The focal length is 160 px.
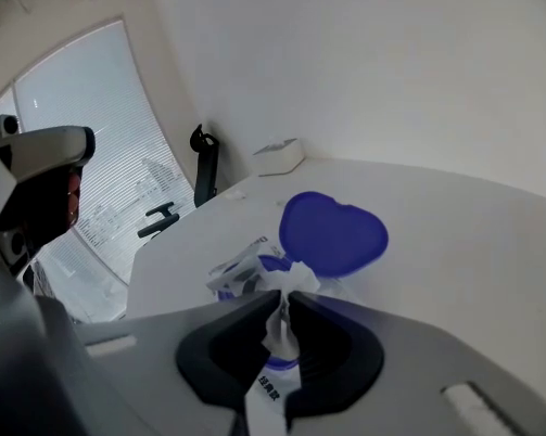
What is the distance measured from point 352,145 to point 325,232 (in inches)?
12.68

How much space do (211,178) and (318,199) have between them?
3.060 ft

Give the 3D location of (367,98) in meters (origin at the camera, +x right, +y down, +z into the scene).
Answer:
(0.188, -0.243, 0.253)

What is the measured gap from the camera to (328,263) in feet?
0.421

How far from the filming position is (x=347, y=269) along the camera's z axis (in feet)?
0.389

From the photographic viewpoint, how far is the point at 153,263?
32.2 centimetres

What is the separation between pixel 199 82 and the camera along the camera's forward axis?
75.5cm

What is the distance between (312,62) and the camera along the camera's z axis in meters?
0.284

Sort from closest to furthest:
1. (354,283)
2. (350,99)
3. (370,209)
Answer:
1. (354,283)
2. (370,209)
3. (350,99)

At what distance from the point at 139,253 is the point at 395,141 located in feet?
2.229

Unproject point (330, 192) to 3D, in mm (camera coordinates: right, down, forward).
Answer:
(108, -48, 295)

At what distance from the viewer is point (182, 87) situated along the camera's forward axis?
981 mm

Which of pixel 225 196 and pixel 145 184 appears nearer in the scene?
pixel 225 196

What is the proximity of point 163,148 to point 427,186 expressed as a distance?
5.378 ft

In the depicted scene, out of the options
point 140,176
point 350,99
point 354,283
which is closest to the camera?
point 354,283

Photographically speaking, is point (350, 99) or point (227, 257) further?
point (350, 99)

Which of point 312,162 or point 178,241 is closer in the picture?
point 178,241

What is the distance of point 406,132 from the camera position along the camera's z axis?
23.4 cm

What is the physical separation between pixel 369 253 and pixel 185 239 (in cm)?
36.6

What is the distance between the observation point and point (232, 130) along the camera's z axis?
785 mm

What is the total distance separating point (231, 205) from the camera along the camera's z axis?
40.6cm

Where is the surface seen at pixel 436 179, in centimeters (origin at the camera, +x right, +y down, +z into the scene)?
(28.5, -6.6, 20.3)

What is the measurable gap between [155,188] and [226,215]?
4.507 ft
